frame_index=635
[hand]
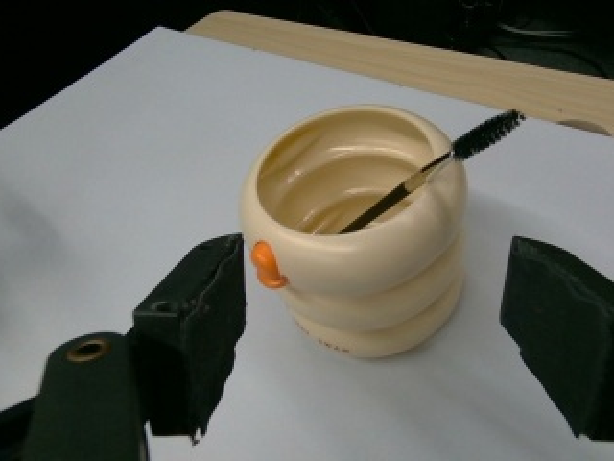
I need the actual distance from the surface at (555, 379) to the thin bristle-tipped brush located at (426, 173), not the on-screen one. 10.4 centimeters.
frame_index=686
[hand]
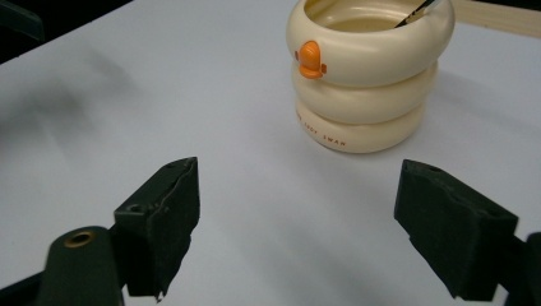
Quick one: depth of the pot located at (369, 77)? 15.5 centimeters.
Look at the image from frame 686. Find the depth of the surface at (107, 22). 47.8 centimeters.
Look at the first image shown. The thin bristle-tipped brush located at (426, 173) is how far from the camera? 16.7 centimeters.
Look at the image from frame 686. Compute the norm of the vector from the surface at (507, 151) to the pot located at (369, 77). 12.9 centimeters.
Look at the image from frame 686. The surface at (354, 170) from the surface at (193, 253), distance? 13.1 centimeters.
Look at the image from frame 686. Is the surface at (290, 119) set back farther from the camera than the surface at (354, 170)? Yes.
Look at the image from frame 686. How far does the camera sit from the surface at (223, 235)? 19.7 centimeters.
